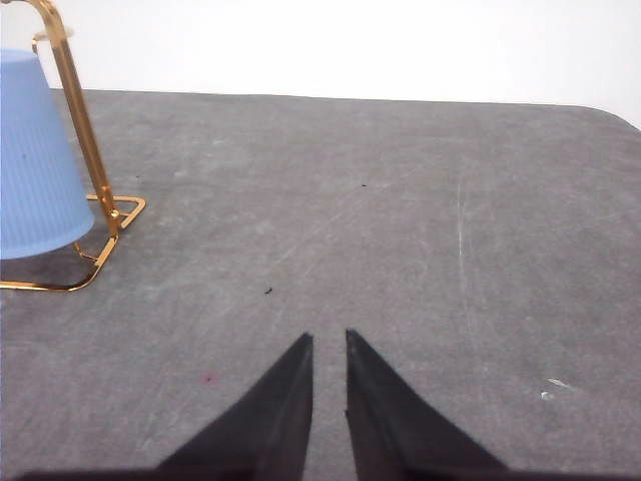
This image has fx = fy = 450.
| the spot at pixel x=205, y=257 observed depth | 35 centimetres |
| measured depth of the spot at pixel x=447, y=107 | 67 centimetres |
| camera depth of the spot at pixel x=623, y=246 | 38 centimetres |
